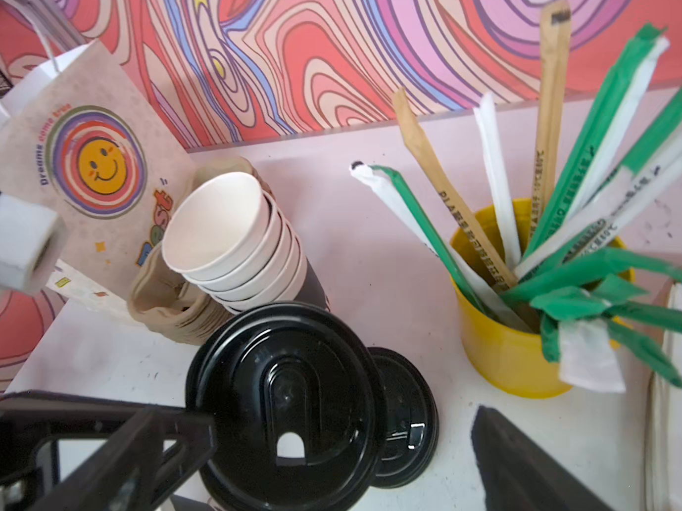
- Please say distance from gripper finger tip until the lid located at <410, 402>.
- Distance is 19.3 centimeters.
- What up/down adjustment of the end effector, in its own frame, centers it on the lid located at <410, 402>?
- The gripper should go 13.6 centimeters down.
